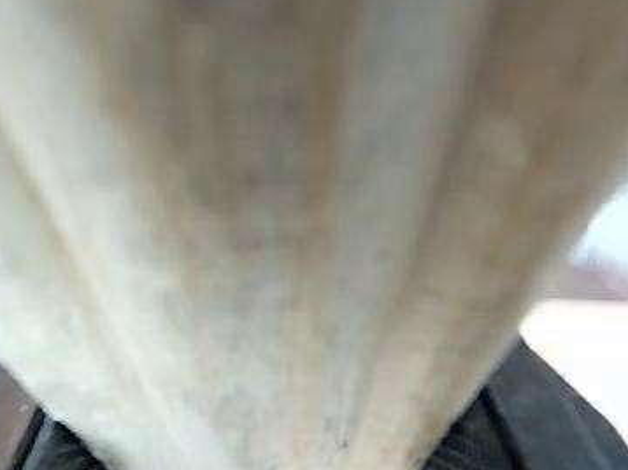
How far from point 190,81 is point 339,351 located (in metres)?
0.03

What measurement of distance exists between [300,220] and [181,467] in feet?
0.13

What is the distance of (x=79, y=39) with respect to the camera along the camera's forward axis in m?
0.03

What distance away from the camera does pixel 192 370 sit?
5.3cm

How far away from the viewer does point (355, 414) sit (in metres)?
0.06

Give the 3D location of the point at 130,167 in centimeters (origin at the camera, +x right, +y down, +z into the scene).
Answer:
(-1.3, -0.5, 3.8)

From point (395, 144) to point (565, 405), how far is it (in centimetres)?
4.1

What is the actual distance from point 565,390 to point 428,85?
44 mm

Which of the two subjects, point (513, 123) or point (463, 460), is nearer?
point (513, 123)

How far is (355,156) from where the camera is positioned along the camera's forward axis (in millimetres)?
39

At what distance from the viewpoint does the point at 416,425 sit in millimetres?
65

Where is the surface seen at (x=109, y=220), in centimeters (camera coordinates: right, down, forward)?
(-1.6, -0.1, 4.1)

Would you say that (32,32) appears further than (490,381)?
No

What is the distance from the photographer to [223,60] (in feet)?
0.11

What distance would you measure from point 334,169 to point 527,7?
1.6 cm

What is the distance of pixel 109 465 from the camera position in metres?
0.07

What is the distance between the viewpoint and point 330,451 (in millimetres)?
65

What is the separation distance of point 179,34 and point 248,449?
0.05 m

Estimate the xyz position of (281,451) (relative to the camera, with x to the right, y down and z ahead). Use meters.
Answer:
(-0.004, 0.026, 0.063)

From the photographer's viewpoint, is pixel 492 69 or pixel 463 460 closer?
pixel 492 69

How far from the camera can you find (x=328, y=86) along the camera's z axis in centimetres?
3.6
